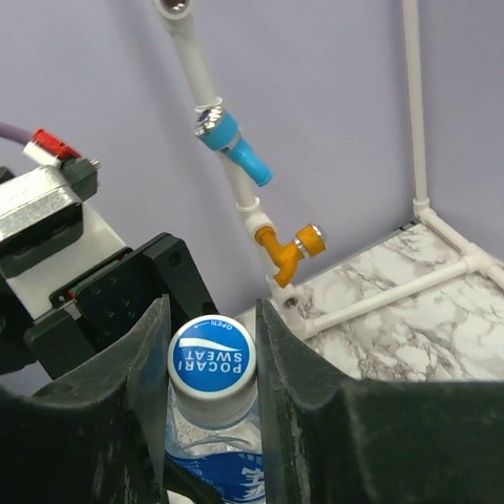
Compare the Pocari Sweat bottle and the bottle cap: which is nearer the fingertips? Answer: My pick is the bottle cap.
